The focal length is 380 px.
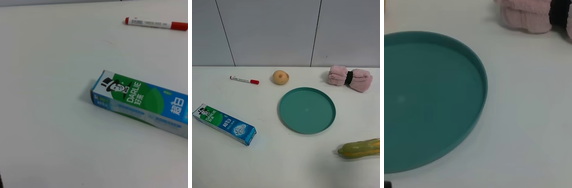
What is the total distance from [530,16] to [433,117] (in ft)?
0.70

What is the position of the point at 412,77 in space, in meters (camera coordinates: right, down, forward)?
(-0.089, -0.022, 0.536)

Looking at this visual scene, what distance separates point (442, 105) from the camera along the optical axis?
19.61 inches

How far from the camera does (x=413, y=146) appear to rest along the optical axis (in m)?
0.46

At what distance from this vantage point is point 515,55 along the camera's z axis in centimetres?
56.0

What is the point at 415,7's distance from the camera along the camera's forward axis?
657 millimetres

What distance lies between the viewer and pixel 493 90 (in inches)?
20.22

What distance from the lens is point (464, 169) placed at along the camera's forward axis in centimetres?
43.2

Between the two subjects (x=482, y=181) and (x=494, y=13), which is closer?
(x=482, y=181)

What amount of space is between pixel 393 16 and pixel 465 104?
9.27 inches

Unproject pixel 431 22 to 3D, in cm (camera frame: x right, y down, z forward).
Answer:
(-7.4, -11.4, 62.5)

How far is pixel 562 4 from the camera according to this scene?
53.6cm

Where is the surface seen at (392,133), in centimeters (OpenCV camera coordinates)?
(-10.4, 4.8, 47.2)

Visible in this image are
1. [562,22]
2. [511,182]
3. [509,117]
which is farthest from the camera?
[562,22]

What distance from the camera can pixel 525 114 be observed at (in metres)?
0.48

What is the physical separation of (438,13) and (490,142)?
277 mm

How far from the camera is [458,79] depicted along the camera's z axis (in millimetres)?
526

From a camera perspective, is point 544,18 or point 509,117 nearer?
point 509,117

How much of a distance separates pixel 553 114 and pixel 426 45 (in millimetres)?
219

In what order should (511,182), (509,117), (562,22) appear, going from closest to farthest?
(511,182) → (509,117) → (562,22)

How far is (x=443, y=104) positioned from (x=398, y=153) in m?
0.09

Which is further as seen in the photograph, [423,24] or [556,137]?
[423,24]

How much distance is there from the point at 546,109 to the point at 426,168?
16.9cm
